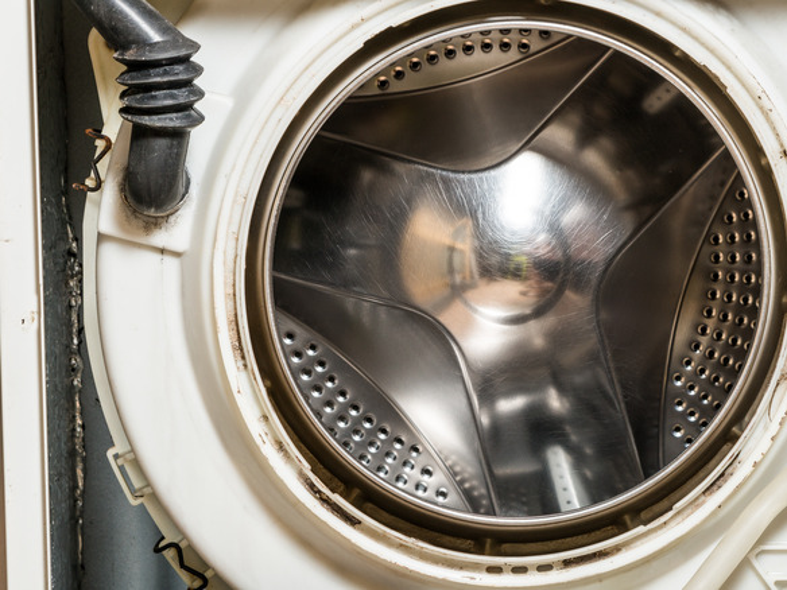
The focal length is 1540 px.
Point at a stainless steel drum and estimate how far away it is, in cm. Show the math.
Position in the image: (520, 284)
Endpoints: (302, 438), (743, 131)
Size in pixels = sqrt((743 - 302)^2 + (438 - 131)^2) = 537 px
True size: about 35.2 cm
Distance from the camera = focal length * true size / size in pixels = 1540 * 35.2 / 537 = 100.9 cm
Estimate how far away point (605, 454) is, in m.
1.006
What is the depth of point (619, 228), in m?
1.033
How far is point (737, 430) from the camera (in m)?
0.886
